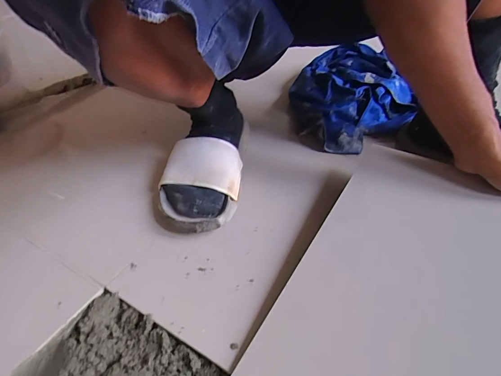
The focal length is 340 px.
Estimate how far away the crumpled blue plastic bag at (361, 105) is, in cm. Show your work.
Edge pixels: (298, 131), (396, 70)
Actual size ≈ 21.8 cm
Apparent size = √((396 − 298)² + (131 − 70)²) = 115 px
Distance = focal length × actual size / apparent size = 340 × 21.8 / 115 = 64.5 cm
